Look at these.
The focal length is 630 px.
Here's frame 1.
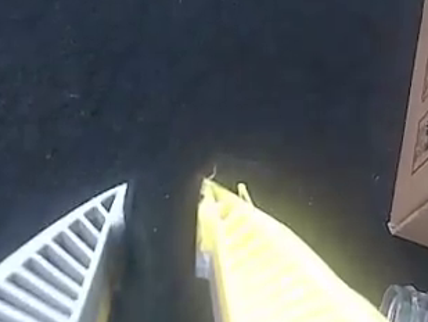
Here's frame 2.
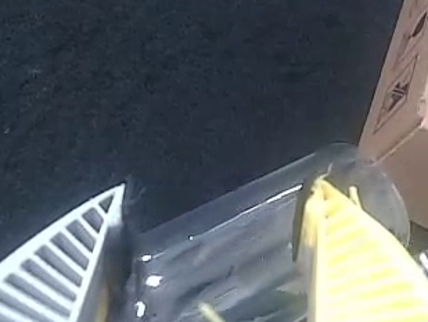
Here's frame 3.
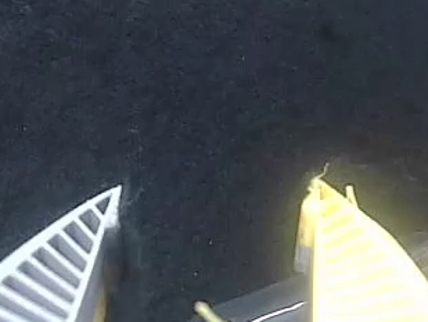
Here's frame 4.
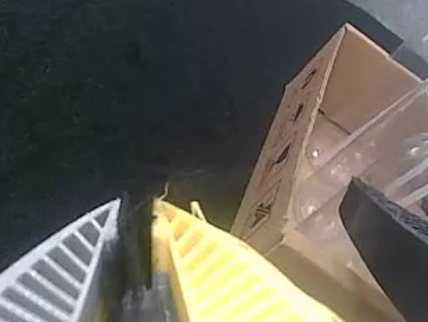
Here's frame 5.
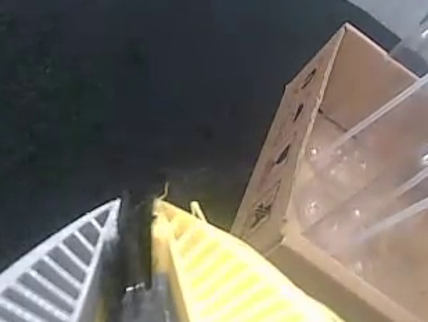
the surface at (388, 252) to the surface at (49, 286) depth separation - 21.1 centimetres
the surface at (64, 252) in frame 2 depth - 11.1 centimetres
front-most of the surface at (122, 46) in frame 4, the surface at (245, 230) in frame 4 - The surface at (245, 230) in frame 4
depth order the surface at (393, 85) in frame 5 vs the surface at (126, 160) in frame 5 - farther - The surface at (393, 85) in frame 5
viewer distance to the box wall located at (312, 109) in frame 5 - 27.3 centimetres
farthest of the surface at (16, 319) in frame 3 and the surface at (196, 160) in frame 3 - The surface at (196, 160) in frame 3
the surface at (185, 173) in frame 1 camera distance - 22.0 centimetres
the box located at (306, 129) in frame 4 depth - 25.7 centimetres
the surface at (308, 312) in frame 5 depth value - 10.3 centimetres
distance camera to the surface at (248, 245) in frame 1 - 11.8 centimetres
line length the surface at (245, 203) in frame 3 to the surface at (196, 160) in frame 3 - 2.4 centimetres
